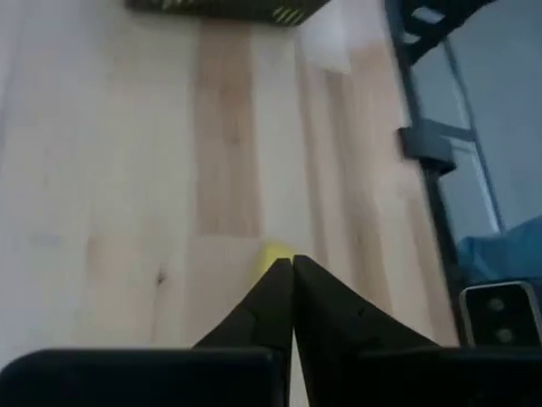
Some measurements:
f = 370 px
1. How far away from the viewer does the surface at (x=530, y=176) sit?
209.9 centimetres or so.
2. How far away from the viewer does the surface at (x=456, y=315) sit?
25.3 centimetres or so.
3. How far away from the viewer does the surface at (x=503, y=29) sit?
260.6 centimetres or so.
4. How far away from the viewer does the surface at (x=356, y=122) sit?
27.8 centimetres or so.
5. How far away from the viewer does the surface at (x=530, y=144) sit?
223.2 centimetres or so.
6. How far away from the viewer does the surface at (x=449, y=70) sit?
210.2 centimetres or so.
